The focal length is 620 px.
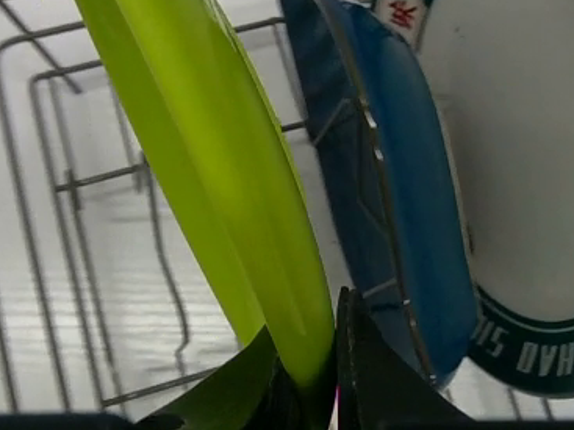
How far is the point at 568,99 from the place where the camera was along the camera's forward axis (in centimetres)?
19.8

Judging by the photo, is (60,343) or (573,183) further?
(60,343)

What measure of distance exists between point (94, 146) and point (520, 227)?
8.93 inches

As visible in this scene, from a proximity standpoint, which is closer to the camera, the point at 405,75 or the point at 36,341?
the point at 405,75

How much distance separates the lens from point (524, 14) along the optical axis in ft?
0.692

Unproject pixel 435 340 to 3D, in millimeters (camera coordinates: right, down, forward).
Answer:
(49, 41, 199)

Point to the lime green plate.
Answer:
(180, 114)

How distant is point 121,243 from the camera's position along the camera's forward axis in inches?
13.08

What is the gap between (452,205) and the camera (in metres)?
0.202

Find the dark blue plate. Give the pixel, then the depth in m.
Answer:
(383, 177), 0.182 m

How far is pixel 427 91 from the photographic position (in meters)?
0.199

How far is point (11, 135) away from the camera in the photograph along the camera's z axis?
34.6 cm

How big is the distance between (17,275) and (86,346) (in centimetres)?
5.2

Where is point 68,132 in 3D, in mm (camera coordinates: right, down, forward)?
(-117, -45, 346)

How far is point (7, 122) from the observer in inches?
13.70

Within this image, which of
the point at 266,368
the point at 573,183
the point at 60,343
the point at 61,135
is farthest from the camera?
the point at 61,135

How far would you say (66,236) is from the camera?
333 mm

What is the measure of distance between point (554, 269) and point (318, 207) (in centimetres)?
14.0
